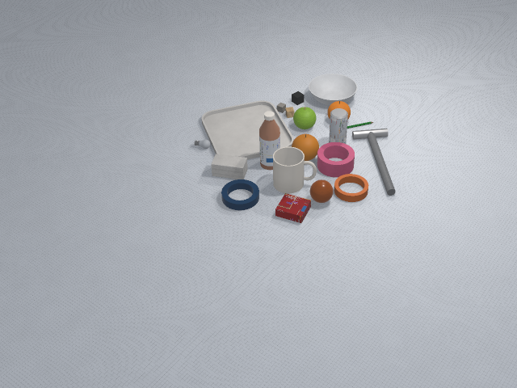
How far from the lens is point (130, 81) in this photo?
255.8 cm

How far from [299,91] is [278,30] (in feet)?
1.62

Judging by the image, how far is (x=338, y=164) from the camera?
2.09 metres

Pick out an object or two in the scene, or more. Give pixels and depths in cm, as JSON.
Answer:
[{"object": "tray", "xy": [241, 128], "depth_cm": 231.7}]

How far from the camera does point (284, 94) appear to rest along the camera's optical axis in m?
2.46

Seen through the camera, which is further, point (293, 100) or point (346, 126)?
point (293, 100)

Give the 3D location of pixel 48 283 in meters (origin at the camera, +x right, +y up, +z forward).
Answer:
(-0.544, -0.231, 1.836)

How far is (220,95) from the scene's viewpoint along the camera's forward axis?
2.47 m

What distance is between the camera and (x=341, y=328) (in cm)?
170.2

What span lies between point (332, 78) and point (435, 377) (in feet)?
3.95

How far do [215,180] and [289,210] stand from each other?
27.6 cm

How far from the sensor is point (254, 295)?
1787mm

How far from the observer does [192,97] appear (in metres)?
2.47

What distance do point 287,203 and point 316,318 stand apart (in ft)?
1.29

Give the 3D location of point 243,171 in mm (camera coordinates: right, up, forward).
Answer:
(-44, 66, 2109)

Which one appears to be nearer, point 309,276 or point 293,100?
point 309,276

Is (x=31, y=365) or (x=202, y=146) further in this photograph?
(x=202, y=146)

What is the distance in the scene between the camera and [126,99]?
8.099 ft
